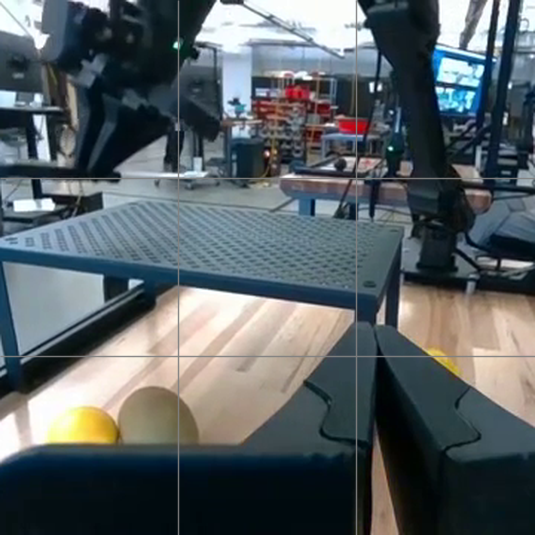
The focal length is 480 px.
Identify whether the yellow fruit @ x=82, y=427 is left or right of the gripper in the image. Left.
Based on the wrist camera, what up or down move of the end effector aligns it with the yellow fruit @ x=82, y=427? 18.1 cm down.
